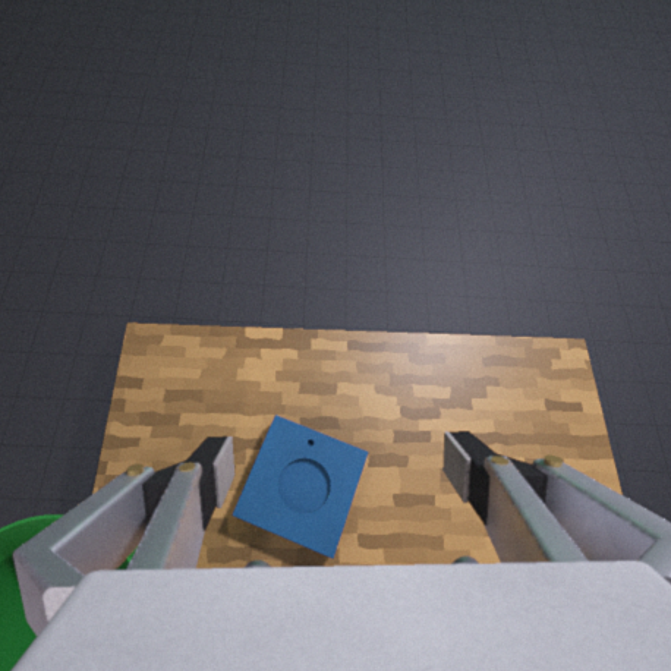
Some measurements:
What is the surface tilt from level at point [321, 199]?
Roughly 0 deg.
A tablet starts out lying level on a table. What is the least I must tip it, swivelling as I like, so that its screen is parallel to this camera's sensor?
Roughly 23 deg.
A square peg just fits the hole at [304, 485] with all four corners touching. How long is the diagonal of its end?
Roughly 37 mm.
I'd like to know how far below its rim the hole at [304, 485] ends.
Roughly 4 mm.
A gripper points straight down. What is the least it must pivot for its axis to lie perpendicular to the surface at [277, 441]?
Roughly 0 deg.
